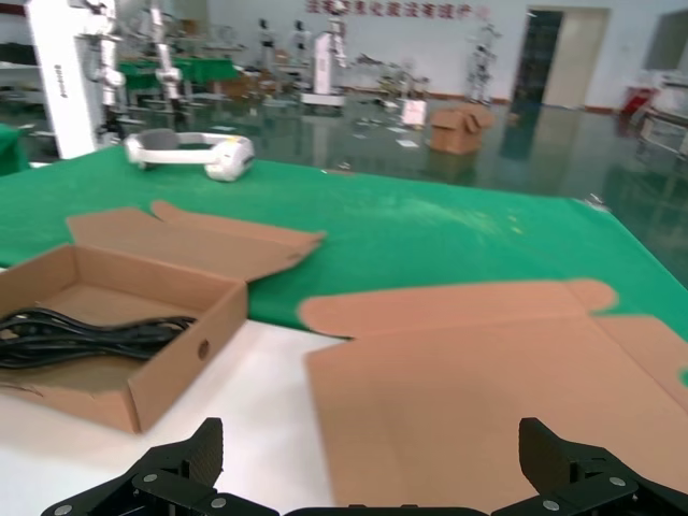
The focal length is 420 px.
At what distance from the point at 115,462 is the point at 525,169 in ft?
11.610

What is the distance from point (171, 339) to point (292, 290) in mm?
154

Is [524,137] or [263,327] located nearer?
[263,327]

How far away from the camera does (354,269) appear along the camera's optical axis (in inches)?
22.16

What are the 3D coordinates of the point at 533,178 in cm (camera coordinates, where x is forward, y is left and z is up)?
(314.4, -140.7, 60.6)

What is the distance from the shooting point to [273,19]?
5.616 meters

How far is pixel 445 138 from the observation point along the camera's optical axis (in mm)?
3425

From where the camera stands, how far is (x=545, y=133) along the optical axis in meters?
4.420

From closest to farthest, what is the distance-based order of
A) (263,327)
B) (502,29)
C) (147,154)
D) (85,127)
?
(263,327) → (147,154) → (85,127) → (502,29)

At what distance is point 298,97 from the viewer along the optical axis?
554.8 centimetres

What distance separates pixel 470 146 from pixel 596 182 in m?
1.003

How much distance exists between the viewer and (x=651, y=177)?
3.399 metres

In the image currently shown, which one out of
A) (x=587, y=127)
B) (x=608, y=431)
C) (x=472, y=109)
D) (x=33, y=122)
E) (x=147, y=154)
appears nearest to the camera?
(x=608, y=431)

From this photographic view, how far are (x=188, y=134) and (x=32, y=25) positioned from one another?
168.0 cm

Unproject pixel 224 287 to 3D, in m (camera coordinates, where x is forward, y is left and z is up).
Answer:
(0.461, 0.133, -0.030)

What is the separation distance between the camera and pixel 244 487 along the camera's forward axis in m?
0.298

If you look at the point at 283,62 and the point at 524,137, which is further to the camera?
the point at 283,62

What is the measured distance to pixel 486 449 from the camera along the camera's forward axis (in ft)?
1.045

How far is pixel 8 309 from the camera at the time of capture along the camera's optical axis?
1.430 ft

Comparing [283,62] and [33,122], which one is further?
[283,62]

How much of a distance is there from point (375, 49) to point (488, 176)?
336.9cm

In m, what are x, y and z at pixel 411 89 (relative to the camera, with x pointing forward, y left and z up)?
(5.551, -0.861, 2.248)

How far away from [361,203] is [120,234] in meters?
0.401
